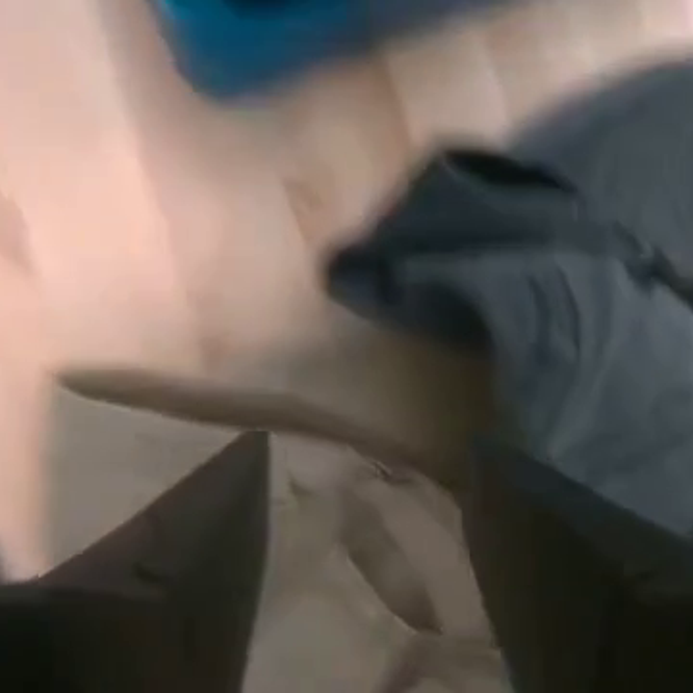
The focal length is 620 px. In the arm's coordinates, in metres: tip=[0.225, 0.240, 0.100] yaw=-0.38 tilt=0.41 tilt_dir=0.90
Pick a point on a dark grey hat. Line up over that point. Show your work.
Dark grey hat: pixel (663, 366)
Where the gripper would land: (300, 412)
Offset right in the picture ≈ 0.117 m
Offset up in the picture ≈ 0.017 m
Picture right, in the arm's axes = (cos(yaw), sin(yaw)) = (cos(-0.38), sin(-0.38)) = (0.929, -0.371)
Picture up, in the arm's axes = (-sin(yaw), cos(yaw)) = (0.371, 0.929)
Move = offset right × picture right + offset up × picture up = 0.117 × (0.929, -0.371) + 0.017 × (0.371, 0.929) = (0.115, -0.028) m
Goal = tip + move = (0.225, 0.240) + (0.115, -0.028) = (0.340, 0.212) m
Distance to move = √(0.115² + (-0.028)²) = 0.118 m
Lined up before the move (within 0.02 m)? 0.118 ≥ 0.02, so no
